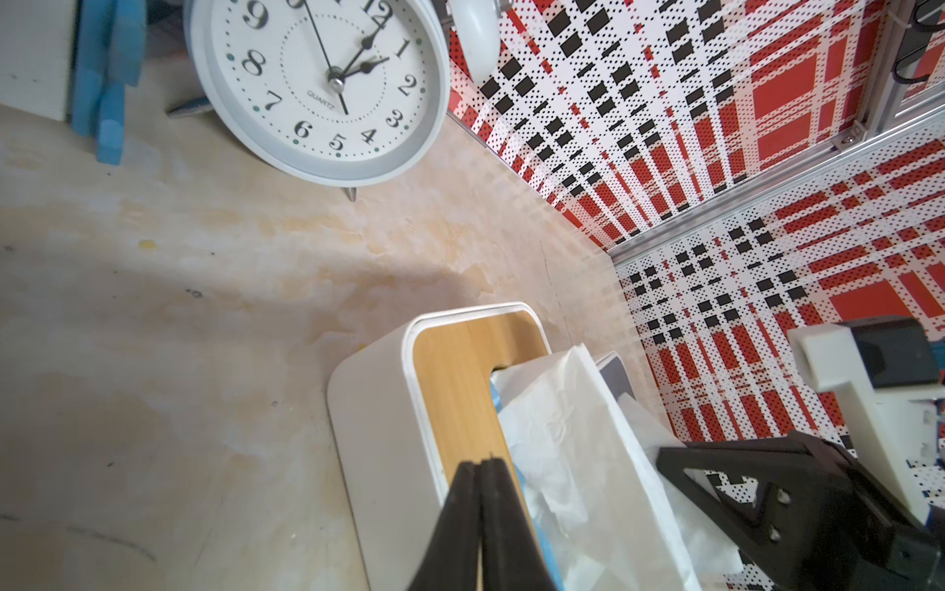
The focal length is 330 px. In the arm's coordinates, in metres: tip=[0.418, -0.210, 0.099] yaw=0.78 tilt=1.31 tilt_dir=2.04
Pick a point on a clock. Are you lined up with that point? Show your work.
Clock: pixel (326, 77)
Going straight down, the gripper lands at: (323, 515)
Error right in the picture ≈ -0.082 m
Error up in the picture ≈ 0.145 m
Picture right, in the arm's axes = (cos(yaw), sin(yaw)) = (cos(0.78), sin(0.78)) = (0.711, 0.703)
Picture up, in the arm's axes = (-sin(yaw), cos(yaw)) = (-0.703, 0.711)
Move = error right × picture right + error up × picture up = -0.082 × (0.711, 0.703) + 0.145 × (-0.703, 0.711) = (-0.160, 0.045) m
New position = tip + move = (0.418, -0.210) + (-0.160, 0.045) = (0.258, -0.165) m
Length of the move = √((-0.160)² + 0.045²) = 0.166 m
Lined up (within 0.02 m)? 0.166 ≥ 0.02, so no
